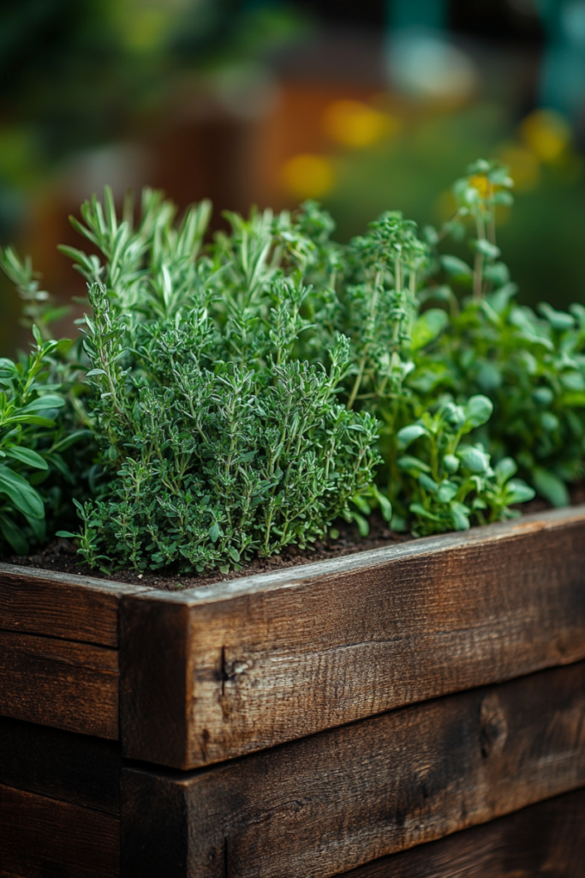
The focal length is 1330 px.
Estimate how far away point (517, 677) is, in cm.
99.7
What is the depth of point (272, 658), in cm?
82.1
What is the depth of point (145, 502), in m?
0.857
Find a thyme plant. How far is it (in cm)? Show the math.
Pixel: (211, 394)
Edge pixels: (156, 194), (241, 562)
Size in the image = √((241 − 156)² + (562 − 194)²) = 378 px
True size ≈ 25.0 cm
Distance from the camera = focal length × true size ÷ size in the image = 1330 × 25.0 ÷ 378 = 88.0 cm
